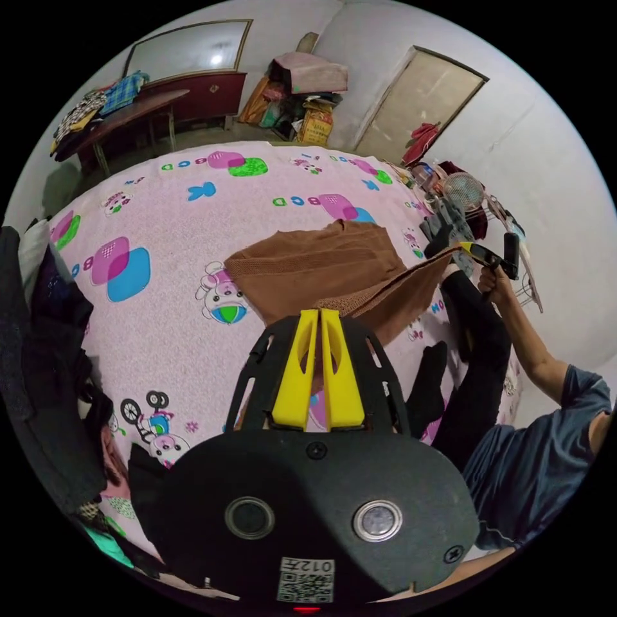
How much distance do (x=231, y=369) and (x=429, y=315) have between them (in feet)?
2.357

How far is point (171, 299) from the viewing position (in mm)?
352

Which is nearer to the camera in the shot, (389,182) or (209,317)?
(209,317)

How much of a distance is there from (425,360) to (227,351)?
23.40 inches

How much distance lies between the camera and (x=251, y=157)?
1.871 feet

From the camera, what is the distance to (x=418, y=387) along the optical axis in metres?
0.477

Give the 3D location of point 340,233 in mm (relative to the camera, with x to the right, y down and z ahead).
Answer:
(97, -264, 570)

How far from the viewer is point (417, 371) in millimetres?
536

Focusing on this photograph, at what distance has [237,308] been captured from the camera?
1.329 feet

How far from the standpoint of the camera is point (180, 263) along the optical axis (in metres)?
0.381

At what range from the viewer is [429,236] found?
827mm

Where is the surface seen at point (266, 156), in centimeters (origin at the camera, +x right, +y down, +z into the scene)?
(-19.7, -67.9, 59.9)

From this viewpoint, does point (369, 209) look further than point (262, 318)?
Yes

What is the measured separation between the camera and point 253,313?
1.360 ft

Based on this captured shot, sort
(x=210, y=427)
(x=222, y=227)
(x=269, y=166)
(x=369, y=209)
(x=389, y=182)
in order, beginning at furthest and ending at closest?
(x=389, y=182) > (x=369, y=209) > (x=269, y=166) > (x=222, y=227) > (x=210, y=427)

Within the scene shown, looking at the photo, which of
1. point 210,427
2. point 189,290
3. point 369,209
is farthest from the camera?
point 369,209

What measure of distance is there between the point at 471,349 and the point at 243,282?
3.082 feet

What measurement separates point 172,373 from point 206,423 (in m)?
0.133

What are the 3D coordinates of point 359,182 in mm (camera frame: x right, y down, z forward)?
(245, -657, 762)

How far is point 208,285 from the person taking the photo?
394mm

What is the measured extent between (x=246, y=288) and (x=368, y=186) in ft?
2.742

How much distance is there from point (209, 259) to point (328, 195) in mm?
526

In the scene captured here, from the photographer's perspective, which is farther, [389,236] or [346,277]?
[389,236]
